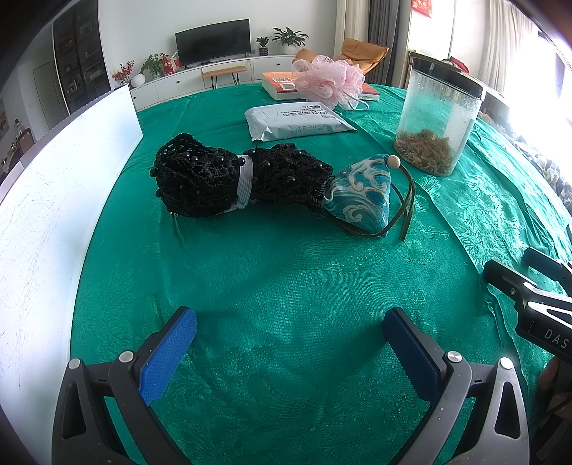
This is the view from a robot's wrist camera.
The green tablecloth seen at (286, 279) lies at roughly 4.9 inches from the camera.
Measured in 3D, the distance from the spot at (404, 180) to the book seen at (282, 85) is 11.0 inches.
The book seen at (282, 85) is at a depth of 12.3 inches.
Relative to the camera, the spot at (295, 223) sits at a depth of 6.0 inches.
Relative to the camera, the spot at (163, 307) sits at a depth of 4.5 inches.
